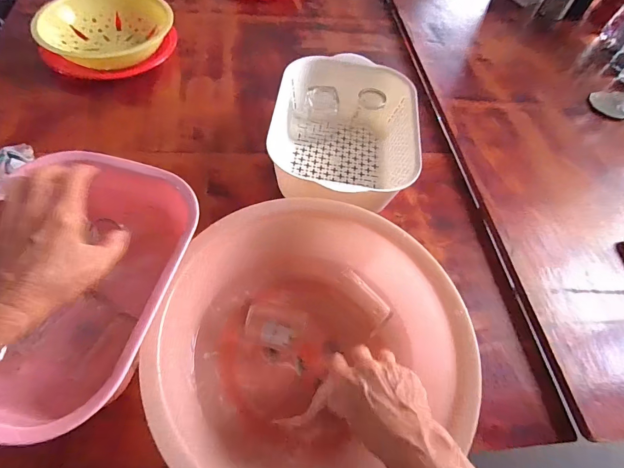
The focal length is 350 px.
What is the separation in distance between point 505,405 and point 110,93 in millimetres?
816

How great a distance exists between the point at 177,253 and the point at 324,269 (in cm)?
19.0

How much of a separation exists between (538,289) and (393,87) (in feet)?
1.287

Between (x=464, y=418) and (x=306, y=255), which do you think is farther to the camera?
(x=306, y=255)

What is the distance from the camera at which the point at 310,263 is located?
470mm

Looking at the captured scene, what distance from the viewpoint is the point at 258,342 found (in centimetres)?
43.3

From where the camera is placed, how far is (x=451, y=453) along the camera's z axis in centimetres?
27.2

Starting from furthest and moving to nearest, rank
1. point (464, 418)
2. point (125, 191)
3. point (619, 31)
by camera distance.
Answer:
point (619, 31), point (125, 191), point (464, 418)

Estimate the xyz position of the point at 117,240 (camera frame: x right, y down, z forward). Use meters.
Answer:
(-0.186, 0.006, 0.324)

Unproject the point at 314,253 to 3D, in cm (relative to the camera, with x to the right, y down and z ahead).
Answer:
(0.2, 2.5, 46.6)

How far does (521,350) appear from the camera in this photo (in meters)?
0.489

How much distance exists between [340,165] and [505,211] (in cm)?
27.6

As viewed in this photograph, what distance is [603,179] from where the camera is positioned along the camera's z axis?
0.672 metres

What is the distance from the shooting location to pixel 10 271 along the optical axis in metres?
0.249

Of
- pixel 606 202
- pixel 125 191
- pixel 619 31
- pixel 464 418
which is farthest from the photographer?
pixel 619 31

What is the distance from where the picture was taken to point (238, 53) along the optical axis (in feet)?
2.510

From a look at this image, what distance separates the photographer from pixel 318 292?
0.469 meters

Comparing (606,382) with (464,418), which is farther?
(606,382)

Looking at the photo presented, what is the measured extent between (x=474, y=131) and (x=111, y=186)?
63.3 centimetres

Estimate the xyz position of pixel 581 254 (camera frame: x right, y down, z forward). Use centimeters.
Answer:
(40.6, 3.1, 56.0)

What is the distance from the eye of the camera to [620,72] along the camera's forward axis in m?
0.836

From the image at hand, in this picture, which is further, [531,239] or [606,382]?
[531,239]

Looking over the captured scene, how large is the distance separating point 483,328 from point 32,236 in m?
0.530
